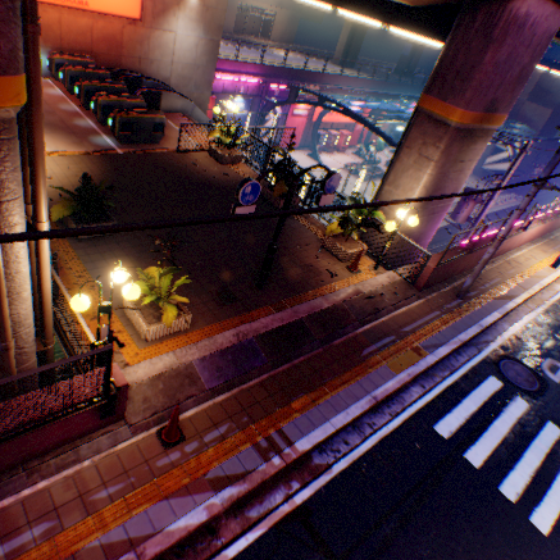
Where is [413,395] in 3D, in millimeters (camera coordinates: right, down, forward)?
(3092, 2703, 9901)

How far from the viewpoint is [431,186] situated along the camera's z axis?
1306 cm

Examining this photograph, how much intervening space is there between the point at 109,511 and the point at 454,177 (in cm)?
1322

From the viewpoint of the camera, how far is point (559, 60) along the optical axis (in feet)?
115

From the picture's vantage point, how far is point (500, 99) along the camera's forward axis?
40.3 feet

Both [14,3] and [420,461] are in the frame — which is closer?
[14,3]

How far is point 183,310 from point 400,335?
5939 mm

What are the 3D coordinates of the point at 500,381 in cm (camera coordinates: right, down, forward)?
(579, 267, 1131)

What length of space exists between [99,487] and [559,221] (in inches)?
927

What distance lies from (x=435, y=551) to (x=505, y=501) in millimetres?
2179

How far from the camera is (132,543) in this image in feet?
18.5

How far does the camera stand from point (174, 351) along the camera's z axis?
8.21 m

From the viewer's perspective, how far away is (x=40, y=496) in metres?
5.72

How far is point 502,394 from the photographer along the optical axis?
35.8 feet

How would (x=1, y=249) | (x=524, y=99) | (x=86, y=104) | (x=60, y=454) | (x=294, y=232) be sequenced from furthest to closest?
(x=524, y=99)
(x=86, y=104)
(x=294, y=232)
(x=60, y=454)
(x=1, y=249)

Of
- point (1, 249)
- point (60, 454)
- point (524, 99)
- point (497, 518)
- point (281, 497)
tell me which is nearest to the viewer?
point (1, 249)

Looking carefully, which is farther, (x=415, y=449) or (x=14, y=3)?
(x=415, y=449)

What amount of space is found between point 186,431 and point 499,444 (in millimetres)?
6975

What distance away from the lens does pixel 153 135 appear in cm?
1603

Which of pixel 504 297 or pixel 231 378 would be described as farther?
pixel 504 297

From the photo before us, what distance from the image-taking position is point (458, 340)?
38.9ft

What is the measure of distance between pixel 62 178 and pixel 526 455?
14320 mm

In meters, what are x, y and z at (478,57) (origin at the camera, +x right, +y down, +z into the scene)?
(5.08, -5.76, 10.84)
